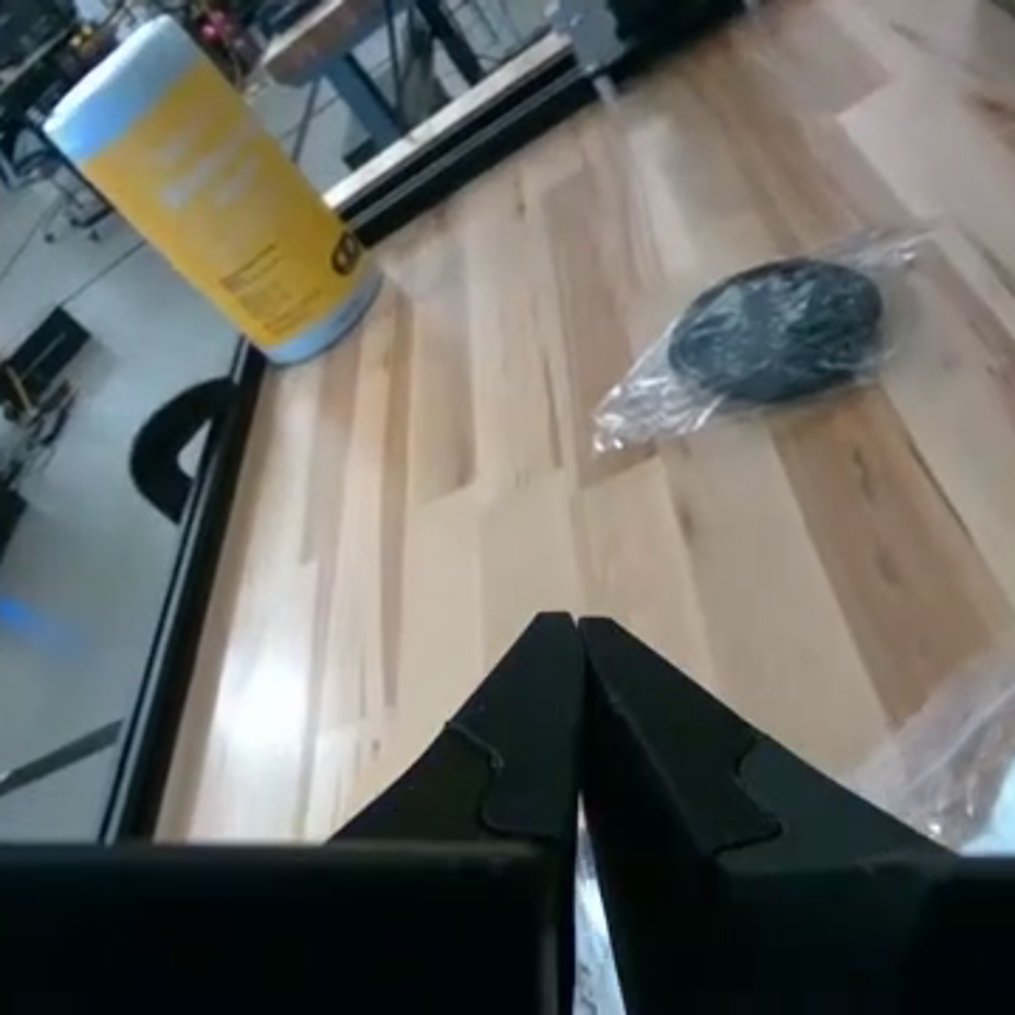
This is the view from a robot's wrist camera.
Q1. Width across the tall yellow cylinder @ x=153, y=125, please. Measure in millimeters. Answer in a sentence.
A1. Measured across, the tall yellow cylinder @ x=153, y=125 comes to 103 mm.

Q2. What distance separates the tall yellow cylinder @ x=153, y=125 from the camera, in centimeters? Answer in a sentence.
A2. The z-distance from the camera to the tall yellow cylinder @ x=153, y=125 is 53.9 cm.

